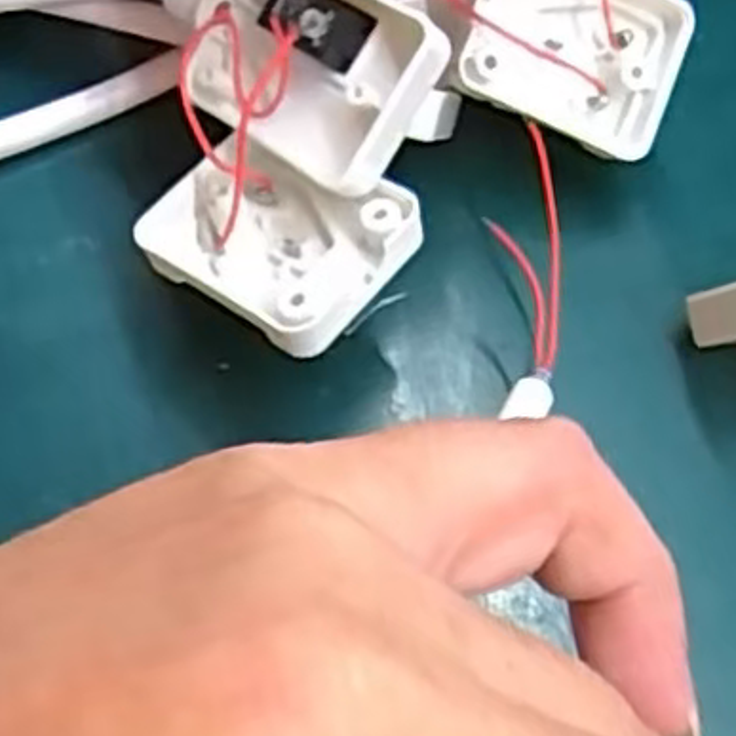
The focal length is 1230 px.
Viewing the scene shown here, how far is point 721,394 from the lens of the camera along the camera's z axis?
265mm

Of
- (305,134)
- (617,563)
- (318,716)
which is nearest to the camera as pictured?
(318,716)

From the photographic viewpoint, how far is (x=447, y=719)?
0.095 meters

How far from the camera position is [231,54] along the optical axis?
0.826ft

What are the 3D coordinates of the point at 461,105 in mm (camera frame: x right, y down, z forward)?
(22, -61, 284)

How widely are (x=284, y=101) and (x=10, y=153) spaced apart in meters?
0.073

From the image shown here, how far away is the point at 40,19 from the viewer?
28.3cm

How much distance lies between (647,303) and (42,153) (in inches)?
5.60

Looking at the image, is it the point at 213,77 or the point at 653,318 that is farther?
the point at 653,318

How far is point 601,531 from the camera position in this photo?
0.144m

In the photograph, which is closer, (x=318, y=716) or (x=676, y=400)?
(x=318, y=716)

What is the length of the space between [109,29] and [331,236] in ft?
0.276

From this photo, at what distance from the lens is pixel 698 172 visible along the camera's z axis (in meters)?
0.287

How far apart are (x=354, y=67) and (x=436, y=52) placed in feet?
0.062

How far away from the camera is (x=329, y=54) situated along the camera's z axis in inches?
9.32

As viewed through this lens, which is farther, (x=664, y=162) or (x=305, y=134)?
(x=664, y=162)

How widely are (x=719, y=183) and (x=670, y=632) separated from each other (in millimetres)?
165

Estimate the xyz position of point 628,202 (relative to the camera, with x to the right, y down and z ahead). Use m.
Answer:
(0.060, -0.038, 0.281)

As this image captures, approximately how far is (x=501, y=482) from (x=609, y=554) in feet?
0.057

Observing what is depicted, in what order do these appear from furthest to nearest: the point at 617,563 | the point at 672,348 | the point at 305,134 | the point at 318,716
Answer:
1. the point at 672,348
2. the point at 305,134
3. the point at 617,563
4. the point at 318,716

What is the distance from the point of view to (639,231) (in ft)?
0.917

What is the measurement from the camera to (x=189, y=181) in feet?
0.819

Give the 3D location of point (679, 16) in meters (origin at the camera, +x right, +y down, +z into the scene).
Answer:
(0.070, -0.079, 0.268)
